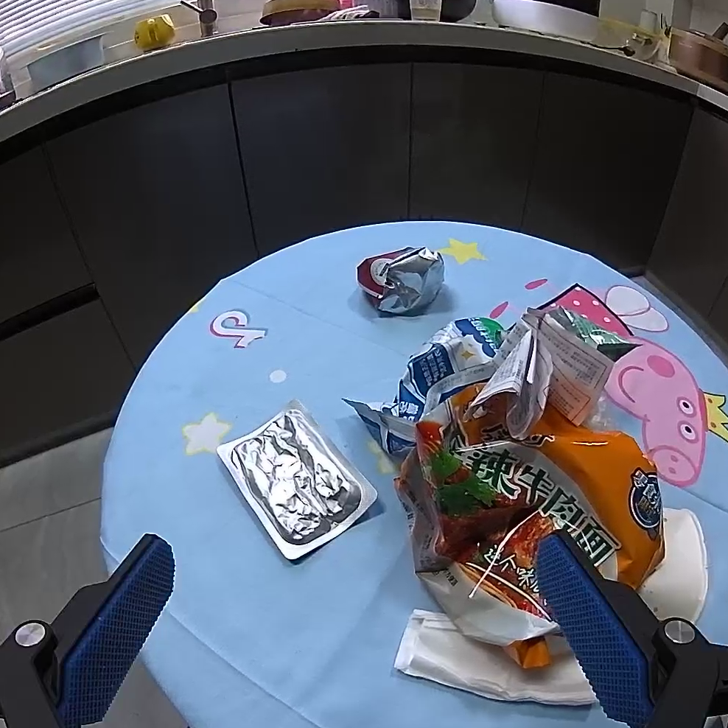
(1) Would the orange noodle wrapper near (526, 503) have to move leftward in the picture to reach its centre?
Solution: yes
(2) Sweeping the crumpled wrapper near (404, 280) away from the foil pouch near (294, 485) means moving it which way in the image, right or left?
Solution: right
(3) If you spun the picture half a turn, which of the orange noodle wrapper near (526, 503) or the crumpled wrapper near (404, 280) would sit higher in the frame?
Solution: the orange noodle wrapper
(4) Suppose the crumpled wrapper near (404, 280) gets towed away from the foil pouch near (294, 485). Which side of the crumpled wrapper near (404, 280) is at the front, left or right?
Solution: right
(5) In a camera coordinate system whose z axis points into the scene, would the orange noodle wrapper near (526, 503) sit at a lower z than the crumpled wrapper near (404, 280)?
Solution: yes
